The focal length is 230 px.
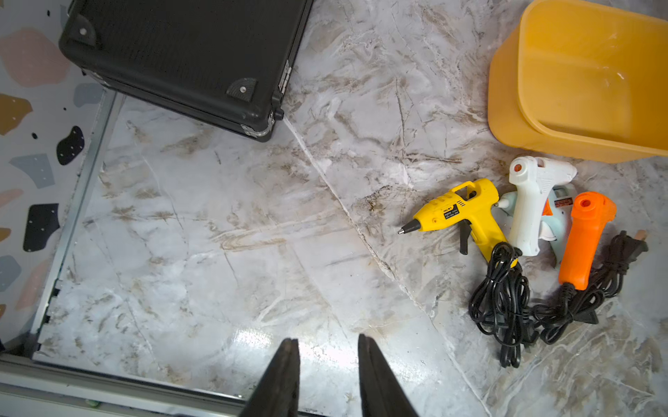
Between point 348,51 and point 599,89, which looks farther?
point 599,89

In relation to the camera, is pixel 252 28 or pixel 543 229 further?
pixel 543 229

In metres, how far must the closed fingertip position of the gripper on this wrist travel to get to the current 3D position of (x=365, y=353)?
0.019

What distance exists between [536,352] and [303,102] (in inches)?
17.21

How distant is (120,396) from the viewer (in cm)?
25.8

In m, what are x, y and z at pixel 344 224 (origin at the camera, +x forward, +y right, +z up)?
(0.298, 0.019, -0.009)

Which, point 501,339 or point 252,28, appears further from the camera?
point 501,339

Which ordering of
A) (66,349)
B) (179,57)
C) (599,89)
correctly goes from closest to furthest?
(179,57) → (66,349) → (599,89)

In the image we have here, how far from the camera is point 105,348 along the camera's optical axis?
262 mm

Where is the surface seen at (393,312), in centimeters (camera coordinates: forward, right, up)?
(29.4, 8.0, -11.2)

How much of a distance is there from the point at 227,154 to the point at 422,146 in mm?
257

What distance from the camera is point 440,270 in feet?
1.001

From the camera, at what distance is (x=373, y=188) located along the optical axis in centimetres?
30.6

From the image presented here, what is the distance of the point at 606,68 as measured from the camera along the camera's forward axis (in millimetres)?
354

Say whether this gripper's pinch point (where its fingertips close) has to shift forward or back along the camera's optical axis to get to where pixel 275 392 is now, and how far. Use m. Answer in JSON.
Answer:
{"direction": "back", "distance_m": 0.029}

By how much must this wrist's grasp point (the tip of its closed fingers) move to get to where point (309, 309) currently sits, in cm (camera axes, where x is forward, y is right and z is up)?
(19.0, -2.6, -5.5)

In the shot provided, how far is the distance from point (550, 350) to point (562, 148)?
0.818ft

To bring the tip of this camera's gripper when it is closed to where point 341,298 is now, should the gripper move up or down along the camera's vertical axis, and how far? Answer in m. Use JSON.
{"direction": "down", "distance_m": 0.044}

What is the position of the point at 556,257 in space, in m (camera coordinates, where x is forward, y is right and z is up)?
(0.316, 0.307, -0.050)

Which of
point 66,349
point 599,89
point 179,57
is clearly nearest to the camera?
point 179,57

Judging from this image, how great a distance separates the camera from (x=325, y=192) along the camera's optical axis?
300mm

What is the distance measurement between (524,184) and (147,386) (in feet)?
1.582

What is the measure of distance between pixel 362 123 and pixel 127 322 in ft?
1.182

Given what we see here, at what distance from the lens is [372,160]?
30.9 cm

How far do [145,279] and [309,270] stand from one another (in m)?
0.190

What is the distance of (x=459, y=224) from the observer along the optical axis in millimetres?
302

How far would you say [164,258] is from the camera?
27.5cm
